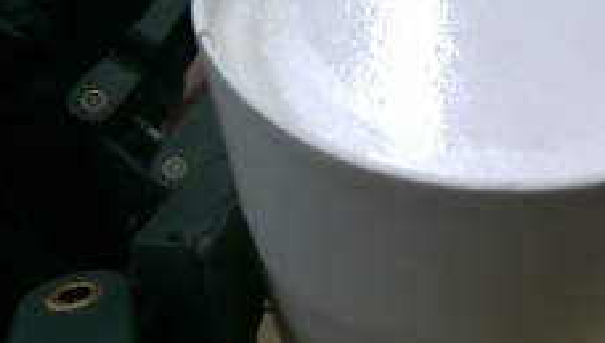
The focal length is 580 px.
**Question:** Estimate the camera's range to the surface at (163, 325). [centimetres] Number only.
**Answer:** 7.1

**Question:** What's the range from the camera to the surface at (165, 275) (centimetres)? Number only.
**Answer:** 6.9

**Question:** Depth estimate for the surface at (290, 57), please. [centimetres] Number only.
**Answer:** 5.6

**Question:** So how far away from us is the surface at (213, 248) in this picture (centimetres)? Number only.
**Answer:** 7.0

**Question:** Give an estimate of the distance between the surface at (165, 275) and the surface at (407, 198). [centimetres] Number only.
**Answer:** 3.5

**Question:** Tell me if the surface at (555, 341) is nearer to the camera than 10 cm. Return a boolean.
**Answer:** True

